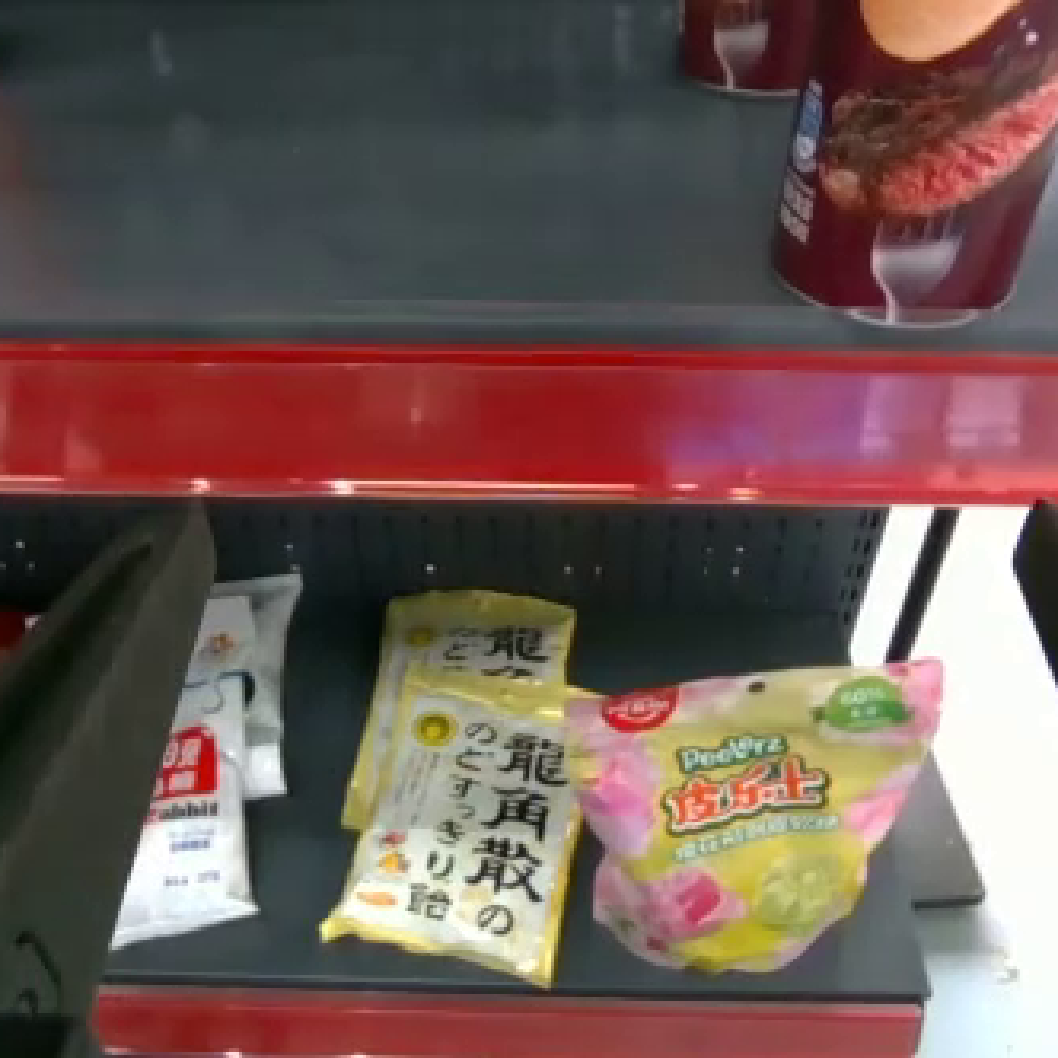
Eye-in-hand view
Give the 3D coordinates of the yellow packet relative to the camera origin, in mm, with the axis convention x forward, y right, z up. [613, -43, -157]
